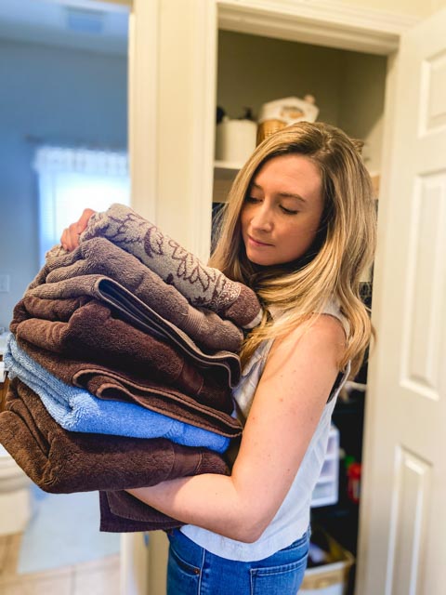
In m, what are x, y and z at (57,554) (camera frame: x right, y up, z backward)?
(-0.38, -0.58, -0.96)

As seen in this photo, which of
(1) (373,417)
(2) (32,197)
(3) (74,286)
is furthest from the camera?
(1) (373,417)

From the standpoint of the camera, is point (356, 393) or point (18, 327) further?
point (356, 393)

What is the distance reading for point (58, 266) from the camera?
0.50m

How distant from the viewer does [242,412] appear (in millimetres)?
557

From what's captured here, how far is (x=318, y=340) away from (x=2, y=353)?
0.41 m

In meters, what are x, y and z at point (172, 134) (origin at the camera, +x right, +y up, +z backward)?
(-0.12, 0.38, -1.00)

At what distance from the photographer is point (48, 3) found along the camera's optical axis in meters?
0.88

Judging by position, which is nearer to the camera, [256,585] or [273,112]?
[256,585]

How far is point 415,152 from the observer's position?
100 cm

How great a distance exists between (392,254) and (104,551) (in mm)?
1054

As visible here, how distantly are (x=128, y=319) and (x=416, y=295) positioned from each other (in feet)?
2.67

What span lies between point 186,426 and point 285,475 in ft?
0.41

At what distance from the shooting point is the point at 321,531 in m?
1.50

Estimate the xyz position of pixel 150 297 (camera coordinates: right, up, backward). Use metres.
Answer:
(-0.08, 0.00, -0.44)

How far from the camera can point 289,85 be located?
139 centimetres

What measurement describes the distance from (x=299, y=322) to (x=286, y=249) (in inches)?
3.8

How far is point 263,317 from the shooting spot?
54cm

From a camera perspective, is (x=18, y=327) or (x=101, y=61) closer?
(x=18, y=327)

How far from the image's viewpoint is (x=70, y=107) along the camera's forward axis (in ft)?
2.90

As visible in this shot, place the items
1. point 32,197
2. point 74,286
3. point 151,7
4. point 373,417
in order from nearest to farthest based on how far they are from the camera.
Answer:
point 74,286, point 32,197, point 151,7, point 373,417

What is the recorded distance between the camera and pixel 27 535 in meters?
0.82

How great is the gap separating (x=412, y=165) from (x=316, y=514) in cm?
123
